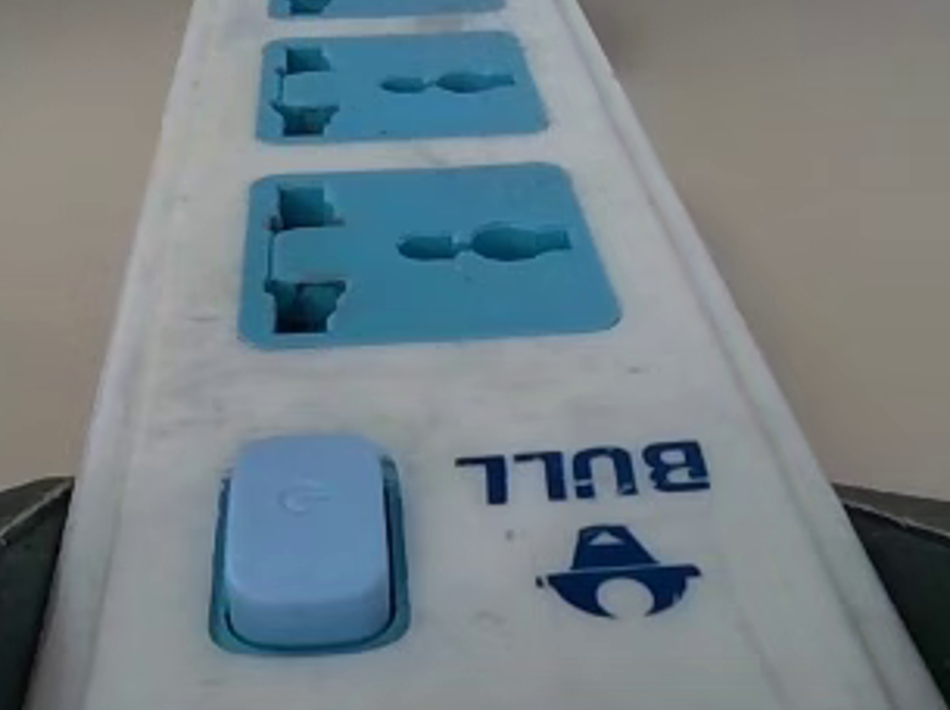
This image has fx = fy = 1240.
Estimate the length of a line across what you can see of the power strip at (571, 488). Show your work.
Actual size ≈ 5.3 cm
Endpoints: (95, 429), (846, 523)
Size in the image = √((846 - 95)² + (523 - 429)²) = 757 px
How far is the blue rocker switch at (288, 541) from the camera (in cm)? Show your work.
Actual size ≈ 1.0 cm
Endpoints: (222, 541), (390, 541)
Size in the image = 390 - 222 = 168 px
Depth = focal length · actual size / size in the image = 1240 · 1.0 / 168 = 7.4 cm
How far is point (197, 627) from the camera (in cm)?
7.4
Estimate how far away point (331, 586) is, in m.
0.073
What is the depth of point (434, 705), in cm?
6.9
